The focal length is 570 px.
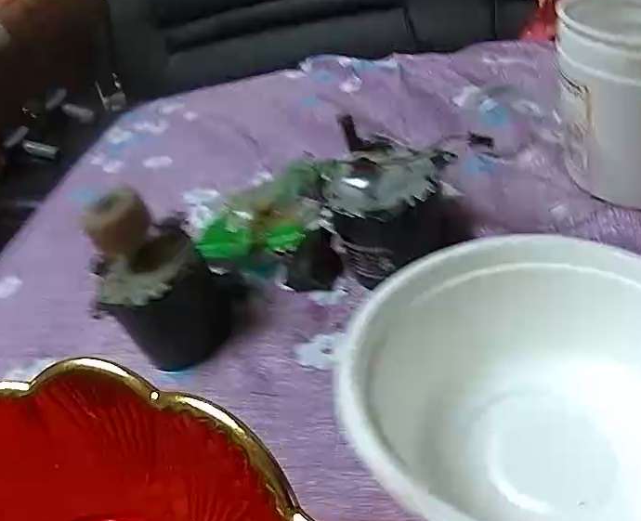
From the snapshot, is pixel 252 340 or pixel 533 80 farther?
pixel 533 80

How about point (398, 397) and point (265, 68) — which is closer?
point (398, 397)

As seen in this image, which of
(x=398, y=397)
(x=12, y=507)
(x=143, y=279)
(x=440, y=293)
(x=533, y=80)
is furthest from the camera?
(x=533, y=80)

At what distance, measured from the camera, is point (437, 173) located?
273 mm

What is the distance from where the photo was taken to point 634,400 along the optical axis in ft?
0.656

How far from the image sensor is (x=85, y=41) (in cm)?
154.0

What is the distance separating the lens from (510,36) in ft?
3.688

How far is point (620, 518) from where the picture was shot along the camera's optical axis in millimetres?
171

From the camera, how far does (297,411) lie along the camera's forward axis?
0.256 metres

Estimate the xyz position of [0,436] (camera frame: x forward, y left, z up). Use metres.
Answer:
(0.136, 0.090, -0.044)

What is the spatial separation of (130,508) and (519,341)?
16.7 cm

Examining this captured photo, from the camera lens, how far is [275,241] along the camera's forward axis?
1.026 ft

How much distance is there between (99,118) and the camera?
140.6 cm

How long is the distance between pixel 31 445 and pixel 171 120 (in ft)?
1.539

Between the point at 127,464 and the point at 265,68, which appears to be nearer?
the point at 127,464

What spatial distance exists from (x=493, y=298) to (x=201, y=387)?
0.153 meters

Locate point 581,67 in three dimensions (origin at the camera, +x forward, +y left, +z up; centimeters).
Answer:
(26.0, -12.9, 10.7)

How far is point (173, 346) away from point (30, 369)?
13.4 cm

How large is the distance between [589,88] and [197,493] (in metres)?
0.260

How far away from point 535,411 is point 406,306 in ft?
0.225

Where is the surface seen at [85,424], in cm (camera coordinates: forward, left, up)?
(13.4, 6.1, -4.0)

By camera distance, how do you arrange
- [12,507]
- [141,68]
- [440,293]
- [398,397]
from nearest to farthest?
[12,507], [398,397], [440,293], [141,68]

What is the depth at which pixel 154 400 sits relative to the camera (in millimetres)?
127
